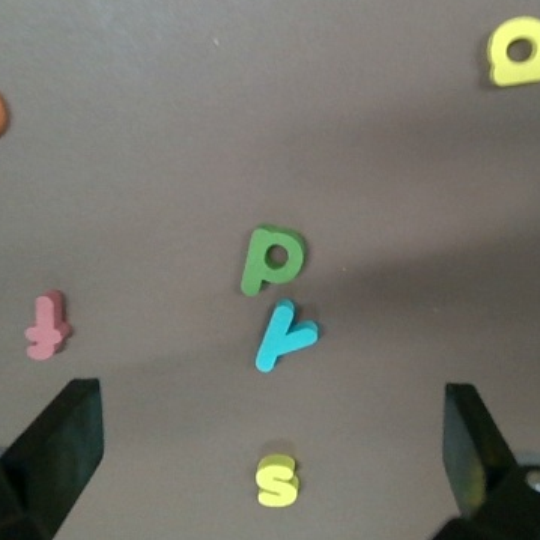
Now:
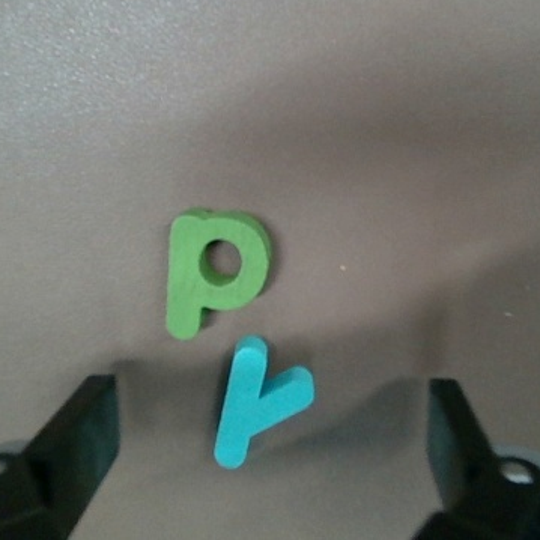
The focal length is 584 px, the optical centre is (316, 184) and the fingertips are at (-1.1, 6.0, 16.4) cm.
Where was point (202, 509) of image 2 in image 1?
[243, 393]
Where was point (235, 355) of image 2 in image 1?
[275, 309]
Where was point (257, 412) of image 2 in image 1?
[283, 343]
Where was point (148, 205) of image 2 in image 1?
[238, 218]
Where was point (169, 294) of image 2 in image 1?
[245, 269]
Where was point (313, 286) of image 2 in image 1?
[326, 276]
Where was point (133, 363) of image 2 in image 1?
[218, 304]
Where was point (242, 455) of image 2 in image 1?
[271, 365]
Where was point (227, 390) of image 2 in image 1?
[267, 328]
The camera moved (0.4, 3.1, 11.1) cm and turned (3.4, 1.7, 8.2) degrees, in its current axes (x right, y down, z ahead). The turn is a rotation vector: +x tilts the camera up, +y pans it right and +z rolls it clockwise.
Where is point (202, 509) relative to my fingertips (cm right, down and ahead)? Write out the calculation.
Same point in image 1: (243, 393)
Lens distortion: small
With the camera's turn undone = (243, 393) rotated by (-3.4, -1.7, -8.2) degrees = (257, 444)
Shift in y = 444 - 509 = -65 px
Pixels from centre = 444 - 184 = 260 px
Depth = (focal length · move down - pixels from centre · move ahead) / shift = (584 · 3.1 - 260 · 11.1) / (-65) = (1810.4 - 2886) / (-65) = -1075.6 / (-65) = 16.5 cm
Right of the camera = (x - centre x) · depth / focal length = (202 - 316) · 16.5 / 584 = -3.2 cm
Down from the camera = (y - centre y) · depth / focal length = (509 - 184) · 16.5 / 584 = 9.2 cm
From the fingertips = (right, down, depth) - fingertips = (-3.2, 9.2, 16.5) - (-1.1, 6.0, 16.4) = (-2.1, 3.2, 0.1) cm
Between the fingers? no
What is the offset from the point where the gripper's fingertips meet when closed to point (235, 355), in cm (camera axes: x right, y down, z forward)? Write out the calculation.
Same point in image 1: (275, 309)
Lens distortion: small
With the camera's turn undone = (275, 309) rotated by (-3.4, -1.7, -8.2) degrees = (278, 352)
Shift in x = 278 - 235 = 43 px
Pixels from centre = 278 - 316 = -38 px
Depth = (focal length · move right - pixels from centre · move ahead) / shift = (584 · 0.4 - (-38) · 11.1) / 43 = (233.6 - (-421.8)) / 43 = 655.4 / 43 = 15.2 cm
Right of the camera = (x - centre x) · depth / focal length = (235 - 316) · 15.2 / 584 = -2.1 cm
Down from the camera = (y - centre y) · depth / focal length = (355 - 184) · 15.2 / 584 = 4.5 cm
From the fingertips = (right, down, depth) - fingertips = (-2.1, 4.5, 15.2) - (-1.1, 6.0, 16.4) = (-1.0, -1.5, -1.2) cm
Between the fingers? maybe
